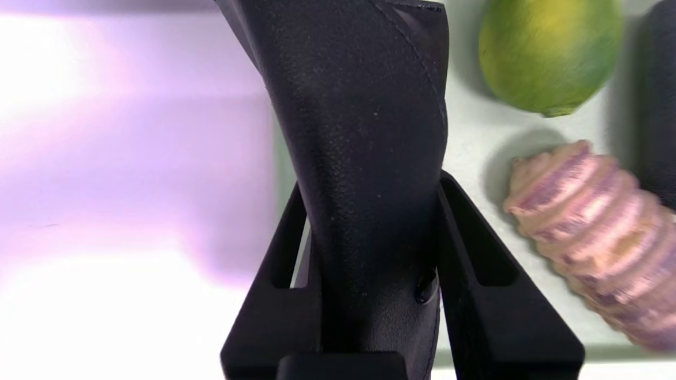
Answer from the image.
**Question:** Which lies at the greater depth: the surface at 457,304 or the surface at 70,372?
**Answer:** The surface at 70,372, by depth.

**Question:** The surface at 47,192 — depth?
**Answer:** Maybe 23.9 centimeters.

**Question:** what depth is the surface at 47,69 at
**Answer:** I'd say 23.3 centimeters.

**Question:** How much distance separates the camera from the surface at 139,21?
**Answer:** 23.2 centimeters from the camera.

